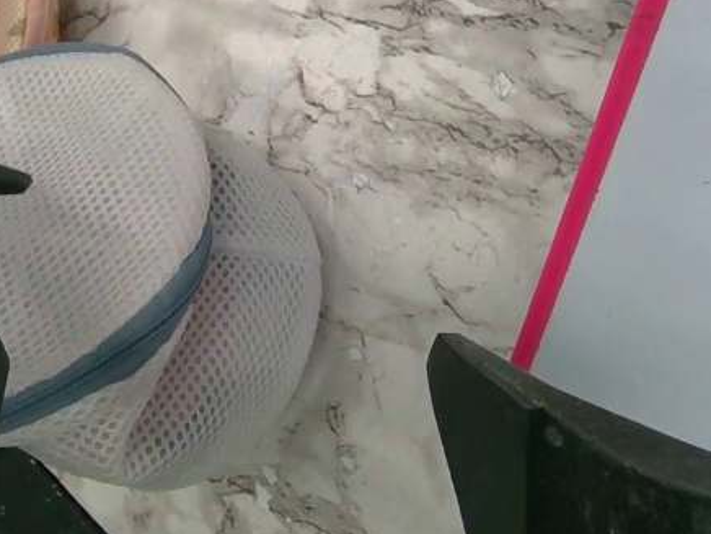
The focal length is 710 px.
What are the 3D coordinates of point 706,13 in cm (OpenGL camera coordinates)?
(7.2, 5.3, -15.8)

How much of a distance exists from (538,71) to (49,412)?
0.714 ft

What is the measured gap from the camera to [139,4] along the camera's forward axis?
0.363 metres

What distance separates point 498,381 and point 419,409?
180 mm

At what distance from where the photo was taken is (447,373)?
0.140 m

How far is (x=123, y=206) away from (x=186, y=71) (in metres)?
0.154

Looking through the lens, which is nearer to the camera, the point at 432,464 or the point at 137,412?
the point at 137,412

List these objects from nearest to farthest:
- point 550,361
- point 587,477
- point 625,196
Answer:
1. point 587,477
2. point 625,196
3. point 550,361

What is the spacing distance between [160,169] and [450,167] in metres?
0.124

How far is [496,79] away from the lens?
291mm

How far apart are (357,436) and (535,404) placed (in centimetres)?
20.3

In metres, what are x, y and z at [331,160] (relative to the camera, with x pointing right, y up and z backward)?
(-0.011, 0.047, -0.314)

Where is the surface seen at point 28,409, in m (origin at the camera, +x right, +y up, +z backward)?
(-0.099, -0.043, -0.202)

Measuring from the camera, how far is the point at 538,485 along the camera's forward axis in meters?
0.100

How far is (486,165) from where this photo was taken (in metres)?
0.289

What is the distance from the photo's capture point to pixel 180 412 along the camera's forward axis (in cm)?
22.9

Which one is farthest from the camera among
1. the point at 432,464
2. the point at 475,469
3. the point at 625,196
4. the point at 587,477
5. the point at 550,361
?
the point at 432,464

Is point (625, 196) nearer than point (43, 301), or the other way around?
point (625, 196)

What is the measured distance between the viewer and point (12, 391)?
20.2cm

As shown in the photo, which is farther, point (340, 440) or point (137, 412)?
point (340, 440)

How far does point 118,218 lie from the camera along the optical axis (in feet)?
0.706

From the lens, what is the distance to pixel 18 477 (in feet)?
1.203

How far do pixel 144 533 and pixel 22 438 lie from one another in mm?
148
